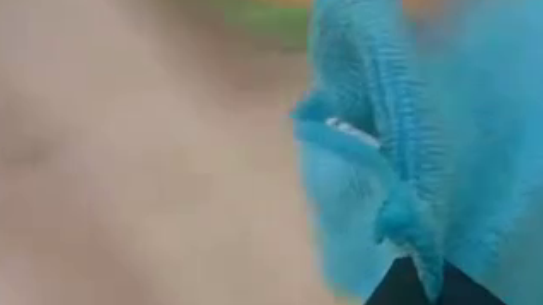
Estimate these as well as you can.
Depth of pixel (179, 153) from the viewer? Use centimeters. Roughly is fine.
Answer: approximately 32 centimeters
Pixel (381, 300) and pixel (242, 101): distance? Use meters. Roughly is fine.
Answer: approximately 0.23 meters
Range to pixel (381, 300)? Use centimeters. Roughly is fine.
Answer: approximately 8 centimeters
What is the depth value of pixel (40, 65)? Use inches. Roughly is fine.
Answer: approximately 15 inches
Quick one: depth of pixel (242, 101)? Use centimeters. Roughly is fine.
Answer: approximately 31 centimeters
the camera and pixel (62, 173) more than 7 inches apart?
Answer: yes
